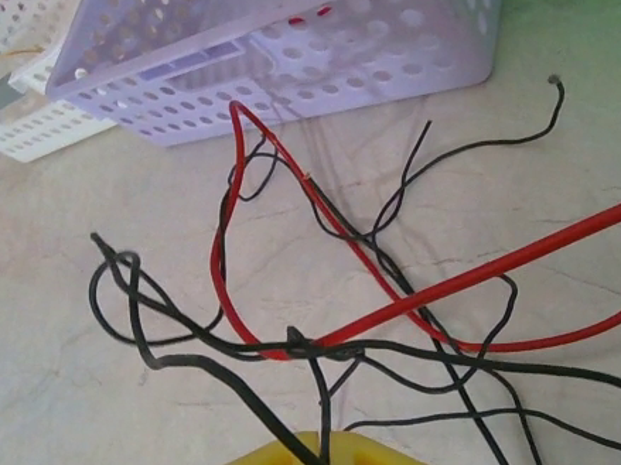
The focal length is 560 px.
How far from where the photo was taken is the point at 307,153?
11.83 inches

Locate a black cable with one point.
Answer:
(311,393)

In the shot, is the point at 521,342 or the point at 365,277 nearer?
the point at 521,342

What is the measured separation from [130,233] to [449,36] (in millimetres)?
244

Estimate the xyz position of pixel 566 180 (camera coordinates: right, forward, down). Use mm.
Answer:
(97, 209, -20)

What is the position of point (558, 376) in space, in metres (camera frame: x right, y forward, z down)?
(0.083, 0.183, 0.048)

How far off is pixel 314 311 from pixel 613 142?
0.139m

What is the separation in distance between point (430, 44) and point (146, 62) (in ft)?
0.438

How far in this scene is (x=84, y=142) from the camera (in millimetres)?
470

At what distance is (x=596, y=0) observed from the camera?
234 mm

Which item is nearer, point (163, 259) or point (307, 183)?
point (307, 183)

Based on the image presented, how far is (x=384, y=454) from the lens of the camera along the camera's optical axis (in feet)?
0.266

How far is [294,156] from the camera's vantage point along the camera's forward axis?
0.306 m

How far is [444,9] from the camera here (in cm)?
20.6

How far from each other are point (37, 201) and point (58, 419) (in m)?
0.217

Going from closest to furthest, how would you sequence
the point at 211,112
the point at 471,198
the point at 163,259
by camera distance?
the point at 471,198 < the point at 211,112 < the point at 163,259

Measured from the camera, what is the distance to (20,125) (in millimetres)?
442

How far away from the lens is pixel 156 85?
0.294 meters
